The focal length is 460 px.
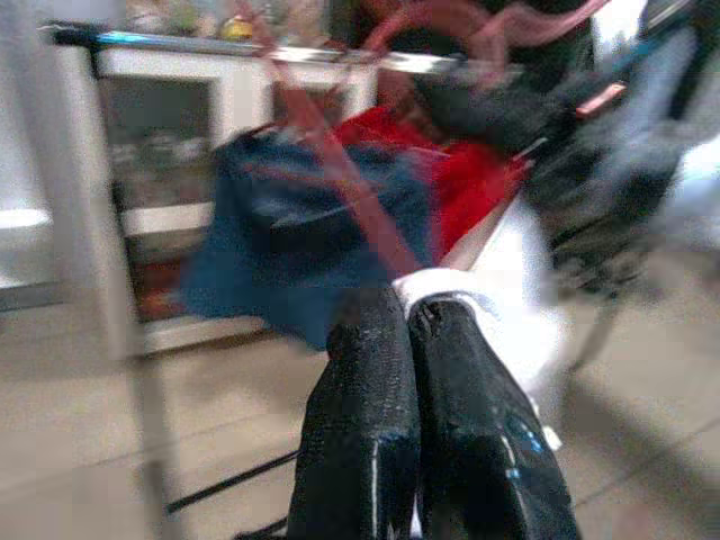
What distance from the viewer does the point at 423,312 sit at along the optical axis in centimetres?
7.5

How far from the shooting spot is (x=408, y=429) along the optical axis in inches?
2.47

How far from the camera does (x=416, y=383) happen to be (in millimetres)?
66

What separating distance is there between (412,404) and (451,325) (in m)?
0.01

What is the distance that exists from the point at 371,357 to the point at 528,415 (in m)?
0.02

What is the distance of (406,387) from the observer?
0.07 meters

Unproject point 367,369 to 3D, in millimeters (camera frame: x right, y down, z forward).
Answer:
(0, 15, 69)

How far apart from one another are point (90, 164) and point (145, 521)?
2.317 feet

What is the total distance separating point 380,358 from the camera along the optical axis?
0.229 feet

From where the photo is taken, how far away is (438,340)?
68 mm

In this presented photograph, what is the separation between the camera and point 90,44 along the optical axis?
51.2 cm

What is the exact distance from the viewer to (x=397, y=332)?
0.07 metres

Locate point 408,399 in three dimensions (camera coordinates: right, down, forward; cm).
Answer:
(0.6, 1.8, 6.5)

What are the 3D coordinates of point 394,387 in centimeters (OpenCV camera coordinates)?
(0.4, 1.7, 6.6)

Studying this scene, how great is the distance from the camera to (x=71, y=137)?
0.89 metres

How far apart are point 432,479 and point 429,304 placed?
0.03m
